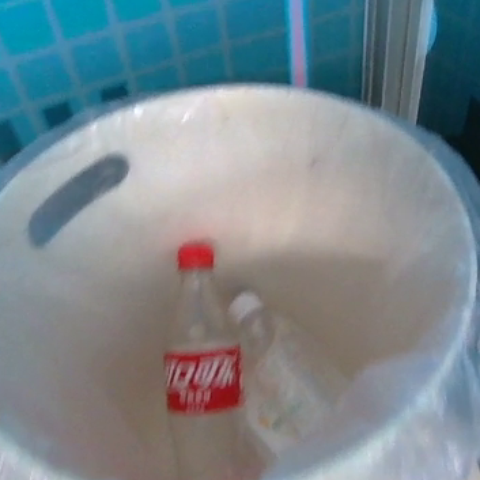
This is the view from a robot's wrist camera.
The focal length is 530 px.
Point to a red-label bottle, then give the depth in cm. Not visible? Then just say "unknown".
(201, 381), 39.4 cm
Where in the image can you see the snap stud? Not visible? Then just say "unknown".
unknown
